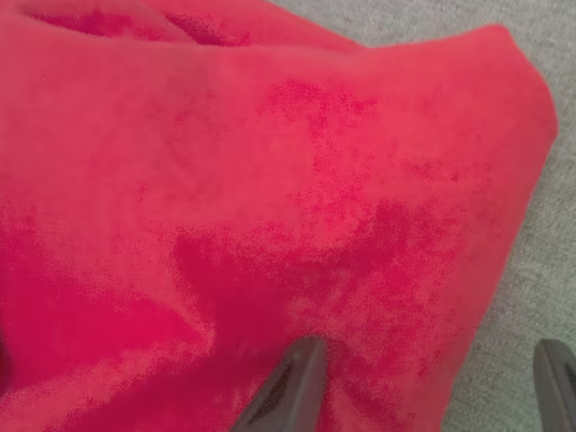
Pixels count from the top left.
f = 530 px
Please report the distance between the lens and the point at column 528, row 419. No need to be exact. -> 0.10 m
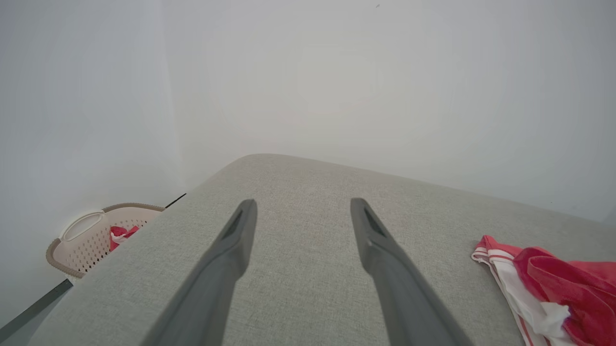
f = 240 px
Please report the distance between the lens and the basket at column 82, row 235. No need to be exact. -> 0.57 m
